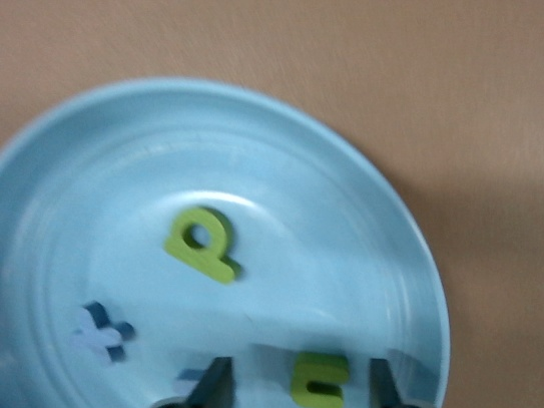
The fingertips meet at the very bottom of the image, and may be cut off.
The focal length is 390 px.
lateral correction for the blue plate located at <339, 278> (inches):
0.7 right
